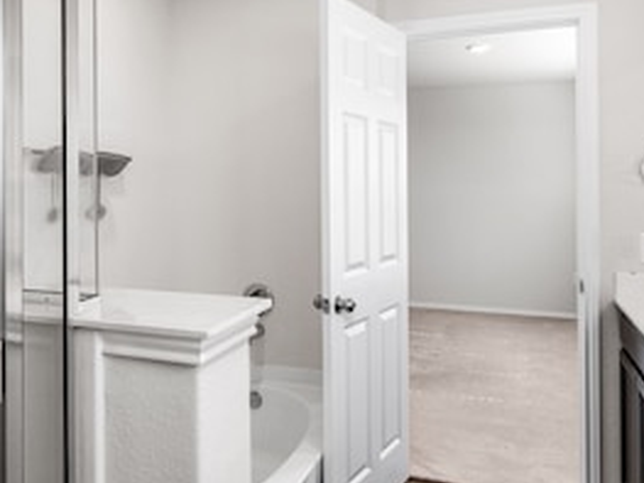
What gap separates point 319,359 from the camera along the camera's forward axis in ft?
9.50

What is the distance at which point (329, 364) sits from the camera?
84.7 inches

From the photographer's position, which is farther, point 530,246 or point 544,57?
point 530,246

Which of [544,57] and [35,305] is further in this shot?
[544,57]

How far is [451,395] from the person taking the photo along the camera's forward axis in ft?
13.0

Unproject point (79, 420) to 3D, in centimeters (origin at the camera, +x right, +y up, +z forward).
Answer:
(-55, -39, 130)

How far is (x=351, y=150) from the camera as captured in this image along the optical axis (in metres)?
2.24

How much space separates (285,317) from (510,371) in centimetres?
226

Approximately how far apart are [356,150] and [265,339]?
118cm

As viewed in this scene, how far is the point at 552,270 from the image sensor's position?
20.5 feet

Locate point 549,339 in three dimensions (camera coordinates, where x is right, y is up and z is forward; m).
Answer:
(2.02, -0.84, 5.41)

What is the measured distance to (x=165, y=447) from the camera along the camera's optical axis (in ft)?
4.11

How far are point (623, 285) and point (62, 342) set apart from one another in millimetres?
2167

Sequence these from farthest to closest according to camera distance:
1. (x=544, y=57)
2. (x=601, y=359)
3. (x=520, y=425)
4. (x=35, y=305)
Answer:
(x=544, y=57) → (x=520, y=425) → (x=601, y=359) → (x=35, y=305)

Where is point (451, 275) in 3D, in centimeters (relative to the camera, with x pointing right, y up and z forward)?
(143, -34, 663)

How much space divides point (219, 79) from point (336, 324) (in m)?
1.53

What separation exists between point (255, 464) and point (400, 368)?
0.79 metres

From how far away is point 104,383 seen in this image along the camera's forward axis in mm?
1288

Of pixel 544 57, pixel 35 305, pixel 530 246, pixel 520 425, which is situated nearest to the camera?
pixel 35 305

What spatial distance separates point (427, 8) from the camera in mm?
2636

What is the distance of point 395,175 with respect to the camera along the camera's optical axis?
262 cm

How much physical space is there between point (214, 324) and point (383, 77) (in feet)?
5.29
